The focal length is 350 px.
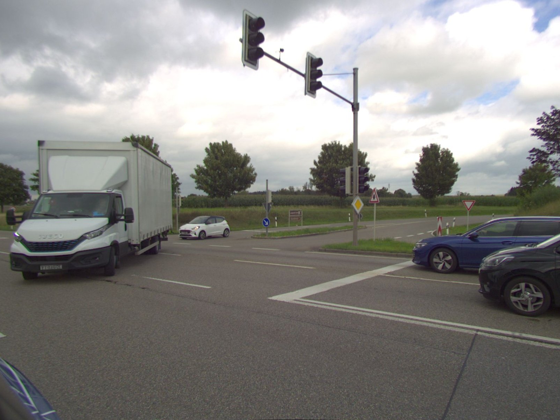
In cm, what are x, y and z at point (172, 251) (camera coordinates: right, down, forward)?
(-464, 176, 1541)

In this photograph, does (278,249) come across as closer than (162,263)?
No

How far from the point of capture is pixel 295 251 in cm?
1494

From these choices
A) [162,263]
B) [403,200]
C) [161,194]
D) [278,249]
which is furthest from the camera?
[403,200]

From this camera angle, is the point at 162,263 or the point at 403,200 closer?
the point at 162,263

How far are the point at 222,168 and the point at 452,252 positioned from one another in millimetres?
39333

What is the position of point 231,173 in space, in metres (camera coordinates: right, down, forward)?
(-6.55, -4.82, 47.82)

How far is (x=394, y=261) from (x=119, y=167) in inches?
355

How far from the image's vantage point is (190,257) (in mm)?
12974

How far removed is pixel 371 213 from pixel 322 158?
43.5 ft

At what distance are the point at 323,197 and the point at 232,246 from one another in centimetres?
5043

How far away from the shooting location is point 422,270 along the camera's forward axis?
30.8ft

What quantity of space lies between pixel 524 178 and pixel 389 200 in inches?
942

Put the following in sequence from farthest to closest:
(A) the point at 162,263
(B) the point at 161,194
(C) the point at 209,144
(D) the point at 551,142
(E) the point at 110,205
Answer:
(C) the point at 209,144, (D) the point at 551,142, (B) the point at 161,194, (A) the point at 162,263, (E) the point at 110,205

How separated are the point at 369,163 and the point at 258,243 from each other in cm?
3719

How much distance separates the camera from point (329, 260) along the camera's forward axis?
11.8 meters

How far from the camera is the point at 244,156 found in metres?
49.1

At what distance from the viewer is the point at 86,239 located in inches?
336

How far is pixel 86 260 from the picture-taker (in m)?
8.45

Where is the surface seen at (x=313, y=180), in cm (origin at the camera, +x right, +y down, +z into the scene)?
(538, -459, 5531)

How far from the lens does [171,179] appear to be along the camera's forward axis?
1615 cm

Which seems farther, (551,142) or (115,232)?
(551,142)

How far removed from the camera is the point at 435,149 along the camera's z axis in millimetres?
58680
